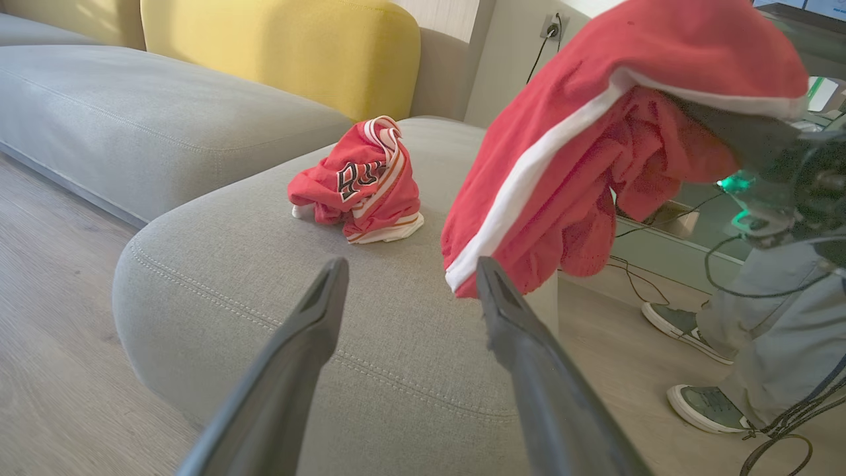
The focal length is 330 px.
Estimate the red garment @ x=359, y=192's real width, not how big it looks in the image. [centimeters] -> about 14 centimeters
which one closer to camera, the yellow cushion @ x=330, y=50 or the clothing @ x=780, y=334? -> the clothing
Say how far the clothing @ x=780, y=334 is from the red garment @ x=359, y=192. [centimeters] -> about 90 centimeters
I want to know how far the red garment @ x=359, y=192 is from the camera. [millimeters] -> about 345 millimeters
